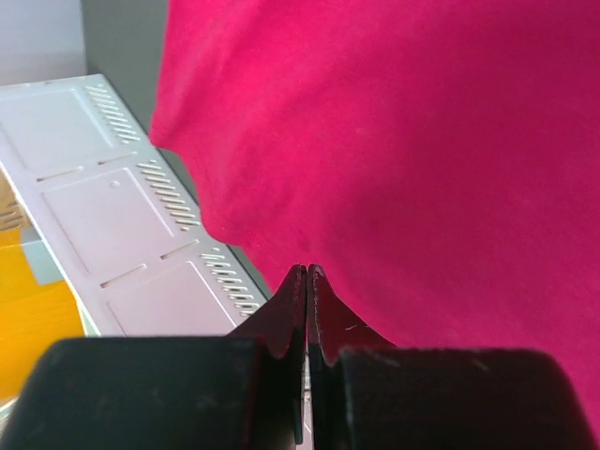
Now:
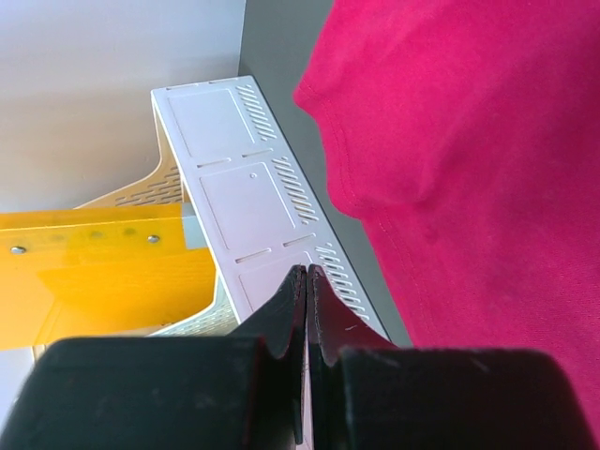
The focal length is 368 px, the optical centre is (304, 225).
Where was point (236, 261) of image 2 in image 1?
[102, 285]
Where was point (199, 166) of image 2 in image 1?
[39, 180]
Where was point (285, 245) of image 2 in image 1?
[163, 257]
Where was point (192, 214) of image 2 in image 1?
[36, 238]
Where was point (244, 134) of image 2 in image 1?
[98, 139]
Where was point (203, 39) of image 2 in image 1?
[29, 31]
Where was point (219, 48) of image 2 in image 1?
[55, 43]
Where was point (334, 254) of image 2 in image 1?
[223, 259]
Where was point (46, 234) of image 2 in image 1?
out of view
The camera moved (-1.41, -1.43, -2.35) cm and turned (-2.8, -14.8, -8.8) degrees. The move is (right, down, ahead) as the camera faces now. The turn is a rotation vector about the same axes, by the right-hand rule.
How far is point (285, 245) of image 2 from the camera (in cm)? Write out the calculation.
In image 1: (163, 257)
Lens distortion: small
Without the rotation = (163, 257) rotated by (2.8, 14.8, 8.8) degrees = (262, 224)
Shift in x = 262 - 285 = -23 px
Pixels from centre = 262 - 304 = -42 px
Depth = (focal length * move right - pixels from centre * move ahead) / shift = (368 * (-1.41) - (-42) * (-2.35)) / (-23) = (-518.88 - 98.7) / (-23) = -617.58 / (-23) = 26.9 cm
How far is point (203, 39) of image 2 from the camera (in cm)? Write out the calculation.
In image 1: (29, 31)
Lens distortion: small
Without the rotation = (29, 31) rotated by (2.8, 14.8, 8.8) degrees = (179, 5)
Shift in y = 5 - 39 = -34 px
Pixels from centre = 5 - 225 = -220 px
Depth = (focal length * move down - pixels from centre * move ahead) / shift = (368 * (-1.43) - (-220) * (-2.35)) / (-34) = (-526.24 - 517) / (-34) = -1043.24 / (-34) = 30.7 cm
